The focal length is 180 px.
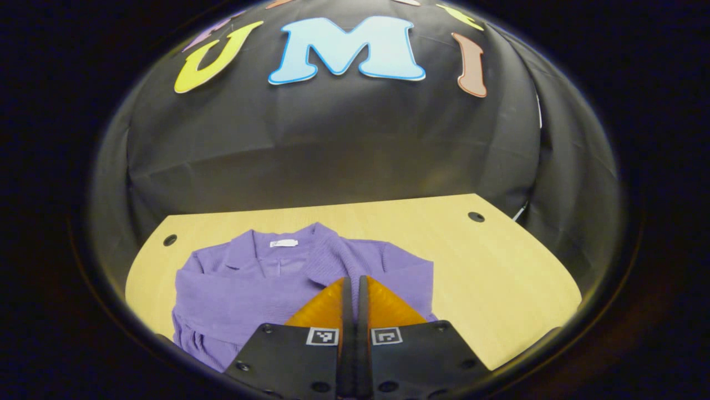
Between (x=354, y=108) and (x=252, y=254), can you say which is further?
(x=354, y=108)

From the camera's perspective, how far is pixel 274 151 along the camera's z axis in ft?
1.27

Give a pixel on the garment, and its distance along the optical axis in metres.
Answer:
(288, 277), 0.245 metres

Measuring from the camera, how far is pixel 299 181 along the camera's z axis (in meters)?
0.44

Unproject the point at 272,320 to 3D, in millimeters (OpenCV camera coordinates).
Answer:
(-101, 161, 153)

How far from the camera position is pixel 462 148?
0.46 m

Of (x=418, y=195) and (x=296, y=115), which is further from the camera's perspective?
(x=418, y=195)

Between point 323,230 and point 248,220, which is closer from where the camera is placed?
point 323,230

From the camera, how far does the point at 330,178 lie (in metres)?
0.45

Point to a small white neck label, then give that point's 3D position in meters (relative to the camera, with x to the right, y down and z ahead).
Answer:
(283, 243), at (-0.145, 0.092, 0.333)

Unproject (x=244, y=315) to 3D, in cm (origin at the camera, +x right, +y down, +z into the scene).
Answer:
(-14.3, 16.4, 15.0)

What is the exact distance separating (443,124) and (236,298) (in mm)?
628

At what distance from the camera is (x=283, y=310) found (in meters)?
0.17

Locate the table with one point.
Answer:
(498, 277)

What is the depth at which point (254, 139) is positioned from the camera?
1.191ft

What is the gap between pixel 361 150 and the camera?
1.373 feet

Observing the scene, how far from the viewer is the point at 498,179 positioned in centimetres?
53.4

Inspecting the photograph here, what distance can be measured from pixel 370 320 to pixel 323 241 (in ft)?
0.83

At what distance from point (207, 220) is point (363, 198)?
19.22 inches

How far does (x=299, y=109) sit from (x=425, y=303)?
0.49 m
